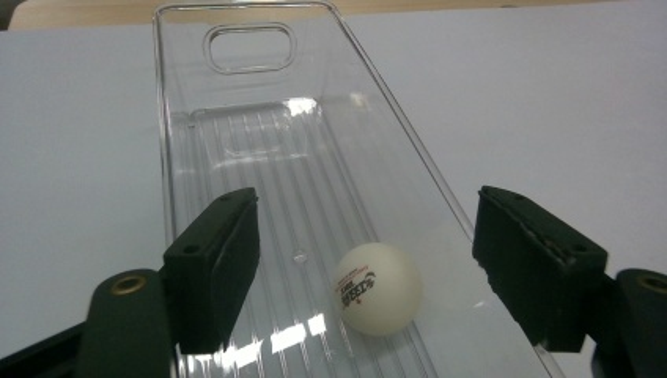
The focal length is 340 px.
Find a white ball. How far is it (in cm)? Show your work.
Position in the image: (378, 279)
Opposite edges: (378, 243), (378, 334)
Size in pixels = 334 - 243 = 91 px
Real size ≈ 3.9 cm
Distance from the camera = focal length · real size / size in pixels = 340 · 3.9 / 91 = 14.6 cm
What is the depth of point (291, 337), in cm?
16.1
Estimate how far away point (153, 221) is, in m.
0.187
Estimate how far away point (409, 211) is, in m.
0.212
